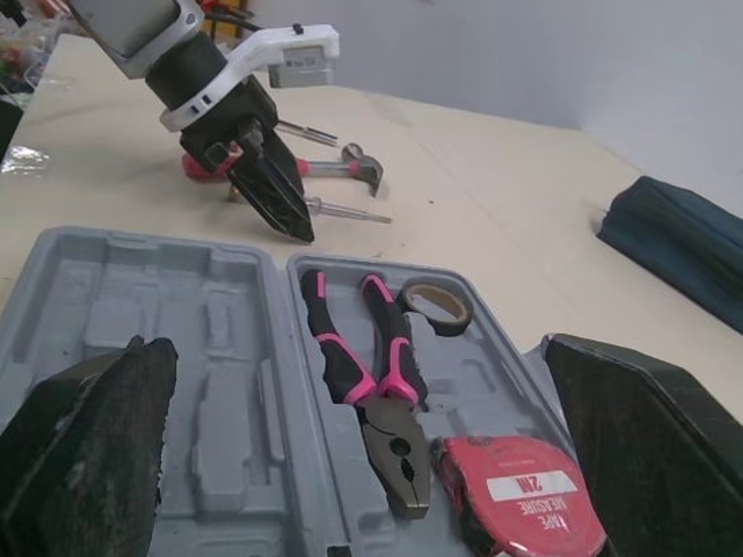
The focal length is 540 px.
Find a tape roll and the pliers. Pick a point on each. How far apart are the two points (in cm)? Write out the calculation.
Tape roll: pixel (431, 301), depth ≈ 32.3 cm
Pliers: pixel (384, 400), depth ≈ 23.5 cm
Gap across the image ≈ 5.7 cm
Depth gap = 32.3 − 23.5 = 8.8 cm
Distance = √(gap across the image² + depth gap²) = √(5.7² + 8.8²) = 10.5 cm
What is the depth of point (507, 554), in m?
0.188
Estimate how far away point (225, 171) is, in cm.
34.0
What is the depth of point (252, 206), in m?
0.349
